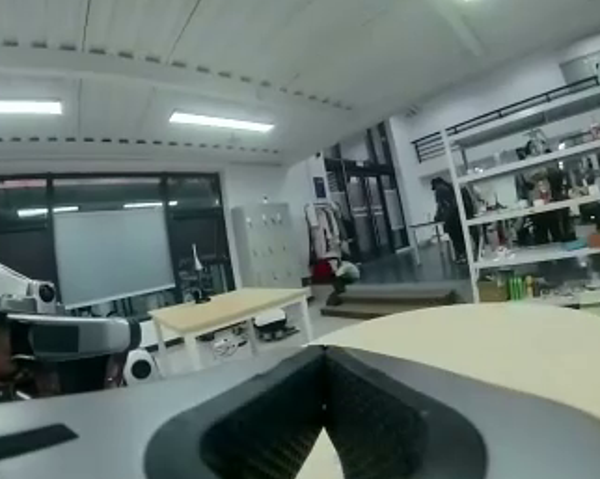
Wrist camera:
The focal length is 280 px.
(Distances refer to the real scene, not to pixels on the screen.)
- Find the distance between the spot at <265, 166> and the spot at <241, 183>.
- ~0.64 metres
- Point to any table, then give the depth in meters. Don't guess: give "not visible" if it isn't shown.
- <541, 351>, 0.53 metres
